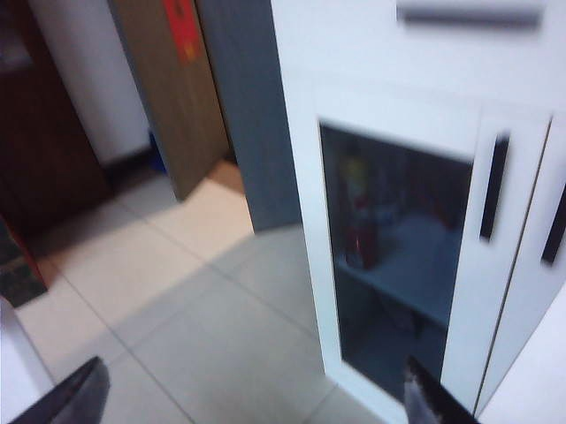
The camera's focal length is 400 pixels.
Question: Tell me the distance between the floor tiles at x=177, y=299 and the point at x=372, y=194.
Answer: 107.5 cm

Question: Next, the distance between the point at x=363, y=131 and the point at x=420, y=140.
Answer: 8.9 cm

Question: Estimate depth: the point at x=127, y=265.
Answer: 170.5 cm

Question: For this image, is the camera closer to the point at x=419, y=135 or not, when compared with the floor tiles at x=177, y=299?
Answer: yes

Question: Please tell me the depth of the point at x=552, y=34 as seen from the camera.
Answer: 36.3 cm

